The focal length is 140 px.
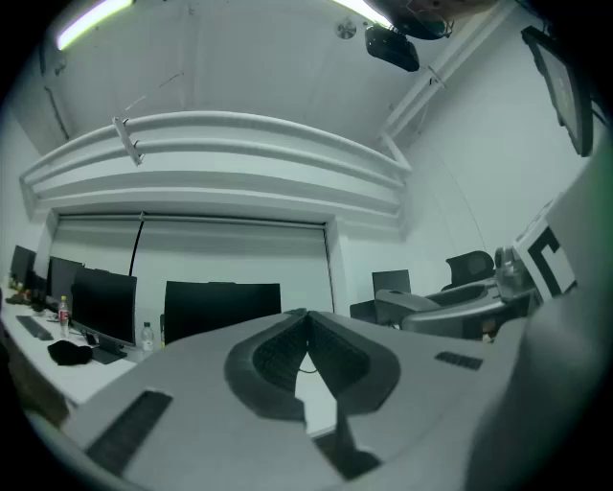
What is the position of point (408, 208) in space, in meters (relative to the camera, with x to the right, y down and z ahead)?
(1.218, -0.423, 1.499)

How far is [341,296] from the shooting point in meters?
1.09

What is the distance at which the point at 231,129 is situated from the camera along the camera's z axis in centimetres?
110.2

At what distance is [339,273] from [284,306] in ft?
1.65

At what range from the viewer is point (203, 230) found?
991 mm

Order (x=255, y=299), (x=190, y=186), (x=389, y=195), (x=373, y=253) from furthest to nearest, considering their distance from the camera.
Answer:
(x=389, y=195)
(x=373, y=253)
(x=190, y=186)
(x=255, y=299)

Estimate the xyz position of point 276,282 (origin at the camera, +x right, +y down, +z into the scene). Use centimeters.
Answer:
(-23.4, 29.7, 107.7)

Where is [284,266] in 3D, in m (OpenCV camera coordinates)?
(-0.175, 0.179, 1.144)

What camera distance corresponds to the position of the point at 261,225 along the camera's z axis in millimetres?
1179

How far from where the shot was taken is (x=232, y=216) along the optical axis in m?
1.08

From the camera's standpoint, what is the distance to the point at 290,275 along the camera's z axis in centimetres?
113.5

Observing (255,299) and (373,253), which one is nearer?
(255,299)

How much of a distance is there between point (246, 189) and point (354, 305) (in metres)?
1.19

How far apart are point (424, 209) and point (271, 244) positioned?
164.9 cm

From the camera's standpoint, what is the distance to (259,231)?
3.799 feet

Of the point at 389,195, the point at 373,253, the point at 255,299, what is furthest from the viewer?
the point at 389,195

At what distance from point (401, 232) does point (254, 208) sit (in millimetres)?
1651

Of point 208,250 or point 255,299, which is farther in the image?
point 208,250

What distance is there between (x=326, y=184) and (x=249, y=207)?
66.5 centimetres

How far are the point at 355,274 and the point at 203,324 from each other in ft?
3.47

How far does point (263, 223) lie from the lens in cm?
116.9

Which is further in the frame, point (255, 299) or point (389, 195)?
point (389, 195)

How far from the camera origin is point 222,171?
0.89 m
